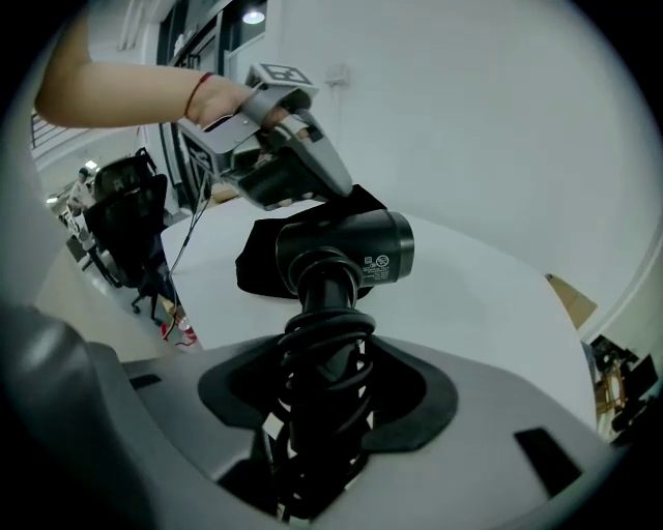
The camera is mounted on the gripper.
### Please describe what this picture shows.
A fisheye view shows a black appliance with a coiled cord in front of a table, where a person's hand wearing a grey device reaches towards dark fabric, with an office interior in the background.

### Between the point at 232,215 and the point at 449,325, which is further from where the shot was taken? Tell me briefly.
The point at 232,215, it's more distant.

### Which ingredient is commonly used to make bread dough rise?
Yeast

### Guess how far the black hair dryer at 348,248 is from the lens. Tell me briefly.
It's roughly 12.6cm from the lens.

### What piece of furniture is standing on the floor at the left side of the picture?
It is an office chair.

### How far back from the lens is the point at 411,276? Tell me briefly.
Roughly 25.4cm.

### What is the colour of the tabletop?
The tabletop is white.

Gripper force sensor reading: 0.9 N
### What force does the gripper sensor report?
The gripper sensor reports a force of 0.9 N.

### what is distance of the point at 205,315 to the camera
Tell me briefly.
I'd say 18.1cm.

